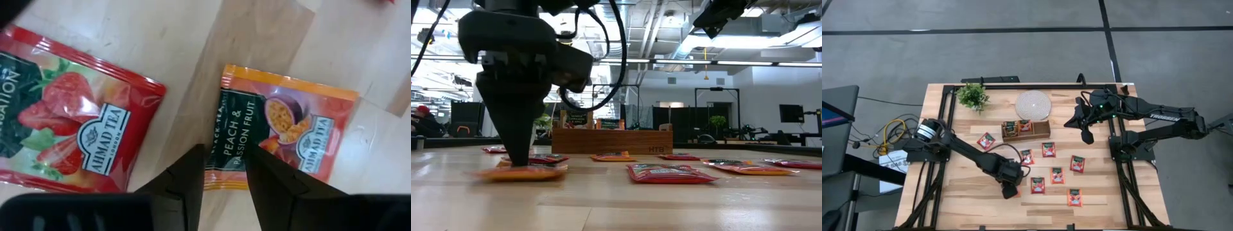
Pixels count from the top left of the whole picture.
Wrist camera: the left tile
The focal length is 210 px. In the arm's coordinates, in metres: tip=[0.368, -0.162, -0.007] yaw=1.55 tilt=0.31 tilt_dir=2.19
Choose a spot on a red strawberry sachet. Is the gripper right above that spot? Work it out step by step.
Red strawberry sachet: pixel (73, 122)
Going straight down, the gripper lands at: (226, 153)
Gap right in the image ≈ -0.069 m
Gap up in the image ≈ 0.021 m
Image right, in the arm's axes = (cos(yaw), sin(yaw)) = (cos(1.55), sin(1.55)) = (0.021, 1.000)
Image up, in the arm's axes = (-sin(yaw), cos(yaw)) = (-1.000, 0.021)
Move = gap right × image right + gap up × image up = -0.069 × (0.021, 1.000) + 0.021 × (-1.000, 0.021) = (-0.022, -0.069) m
Goal = tip + move = (0.368, -0.162) + (-0.022, -0.069) = (0.346, -0.231) m
Length of the move = √((-0.022)² + (-0.069)²) = 0.072 m
Lined up (within 0.02 m)? 0.072 ≥ 0.02, so no
